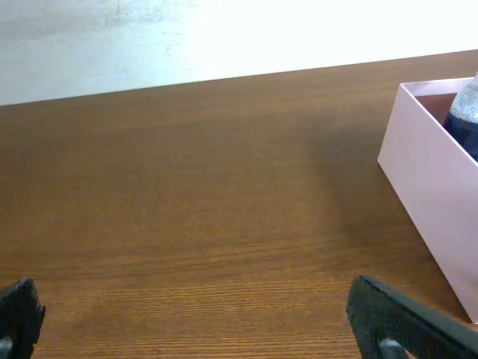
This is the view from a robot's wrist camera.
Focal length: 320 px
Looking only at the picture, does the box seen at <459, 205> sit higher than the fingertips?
yes
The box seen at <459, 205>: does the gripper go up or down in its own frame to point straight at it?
down
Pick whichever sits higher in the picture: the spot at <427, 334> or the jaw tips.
the jaw tips
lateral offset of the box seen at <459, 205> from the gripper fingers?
18.6 centimetres to the right
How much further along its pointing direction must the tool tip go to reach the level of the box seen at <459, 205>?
12.6 centimetres
